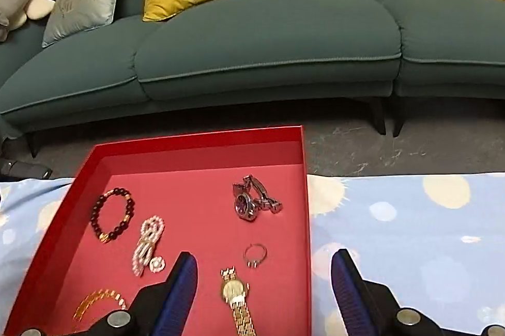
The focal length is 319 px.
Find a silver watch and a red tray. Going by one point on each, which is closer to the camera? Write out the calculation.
Silver watch: at (254, 197), depth ≈ 30.8 cm
Red tray: at (54, 251), depth ≈ 25.3 cm
Depths: 25.3 < 30.8
Closer: red tray
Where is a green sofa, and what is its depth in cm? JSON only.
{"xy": [262, 44], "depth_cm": 72.7}
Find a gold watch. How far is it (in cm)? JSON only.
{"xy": [241, 311], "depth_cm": 22.2}
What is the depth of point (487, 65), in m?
0.633
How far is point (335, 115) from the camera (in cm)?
104.9
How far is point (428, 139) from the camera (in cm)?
89.6
